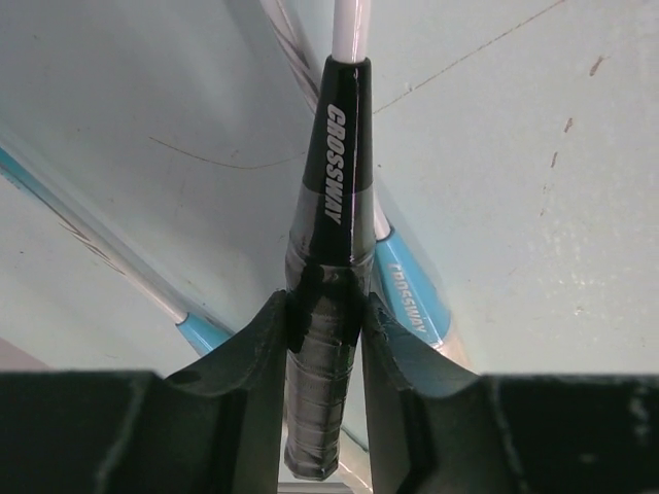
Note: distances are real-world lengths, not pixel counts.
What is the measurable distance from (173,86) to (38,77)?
46mm

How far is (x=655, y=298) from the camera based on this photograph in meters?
0.148

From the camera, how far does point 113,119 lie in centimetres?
13.3

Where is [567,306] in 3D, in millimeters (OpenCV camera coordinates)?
(96, 24, 159)

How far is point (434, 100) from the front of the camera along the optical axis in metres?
0.111

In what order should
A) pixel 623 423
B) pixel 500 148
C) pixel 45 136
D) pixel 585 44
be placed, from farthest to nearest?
pixel 45 136 > pixel 500 148 > pixel 585 44 > pixel 623 423

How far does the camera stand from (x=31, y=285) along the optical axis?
21.8cm

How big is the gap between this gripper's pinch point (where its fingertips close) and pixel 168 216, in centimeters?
7.1

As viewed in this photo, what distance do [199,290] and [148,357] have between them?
0.309ft

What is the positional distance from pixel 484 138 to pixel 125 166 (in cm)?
12.5

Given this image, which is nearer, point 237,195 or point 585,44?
point 585,44

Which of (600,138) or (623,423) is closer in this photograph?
(623,423)

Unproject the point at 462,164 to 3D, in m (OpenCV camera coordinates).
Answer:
(0.041, -0.026, 0.123)

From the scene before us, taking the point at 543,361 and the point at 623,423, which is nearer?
the point at 623,423

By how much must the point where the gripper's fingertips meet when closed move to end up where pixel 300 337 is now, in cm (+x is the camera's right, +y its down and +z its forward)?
(-0.8, 1.1, -2.3)

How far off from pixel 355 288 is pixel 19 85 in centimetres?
12.8

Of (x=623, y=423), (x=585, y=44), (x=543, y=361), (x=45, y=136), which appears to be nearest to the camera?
(x=623, y=423)

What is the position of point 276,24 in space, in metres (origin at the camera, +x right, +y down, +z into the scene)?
(-0.014, -0.058, 0.104)

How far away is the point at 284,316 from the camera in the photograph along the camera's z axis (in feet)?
0.391

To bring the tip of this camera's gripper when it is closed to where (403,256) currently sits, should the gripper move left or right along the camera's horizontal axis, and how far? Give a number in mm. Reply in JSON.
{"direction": "right", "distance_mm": 27}

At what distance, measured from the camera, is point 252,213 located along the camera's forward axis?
0.152 metres

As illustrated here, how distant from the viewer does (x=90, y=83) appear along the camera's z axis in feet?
0.411

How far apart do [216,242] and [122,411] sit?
13.9 cm

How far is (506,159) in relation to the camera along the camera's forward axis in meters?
0.120

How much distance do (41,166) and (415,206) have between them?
0.470 ft

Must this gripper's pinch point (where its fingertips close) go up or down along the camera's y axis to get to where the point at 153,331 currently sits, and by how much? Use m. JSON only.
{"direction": "down", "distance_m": 0.031}

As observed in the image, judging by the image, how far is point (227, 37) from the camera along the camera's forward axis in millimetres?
108
